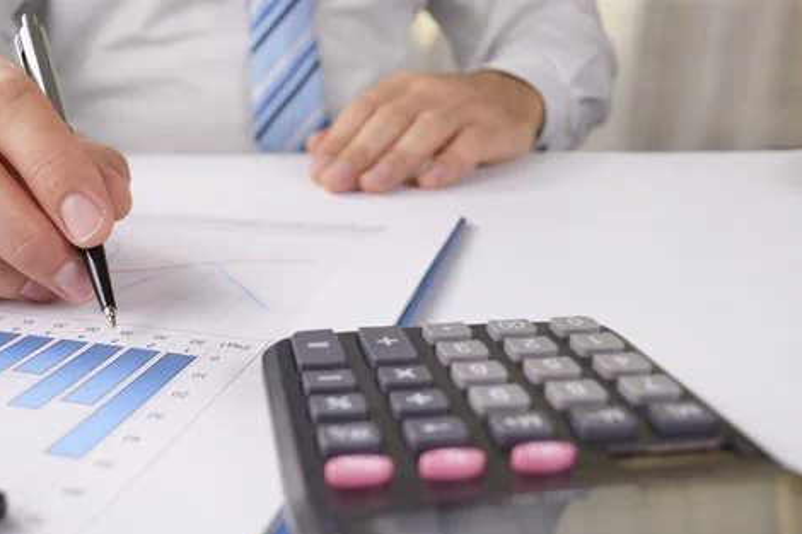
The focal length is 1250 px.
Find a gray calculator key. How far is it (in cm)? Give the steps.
Location: (681, 418)
Opposite edges: (647, 413), (717, 422)
Size in the image = √((717 - 647)² + (422 - 413)²) = 71 px
Physical size ≈ 1.8 cm
Depth = focal length × physical size / size in the image = 1250 × 1.8 / 71 = 31.7 cm
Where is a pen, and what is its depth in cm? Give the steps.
Location: (48, 86)
Opposite edges: (24, 14), (113, 325)
Size in the image = √((113 - 24)² + (325 - 14)²) = 323 px
Physical size ≈ 12.0 cm
Depth = focal length × physical size / size in the image = 1250 × 12.0 / 323 = 46.4 cm
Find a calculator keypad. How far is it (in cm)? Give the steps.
Location: (485, 400)
Opposite edges: (308, 403), (714, 413)
Size in the image = √((714 - 308)² + (413 - 403)²) = 406 px
Physical size ≈ 10.5 cm
Depth = focal length × physical size / size in the image = 1250 × 10.5 / 406 = 32.3 cm
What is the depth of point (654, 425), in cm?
31.2
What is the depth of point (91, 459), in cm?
32.5
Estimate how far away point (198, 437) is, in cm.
33.7
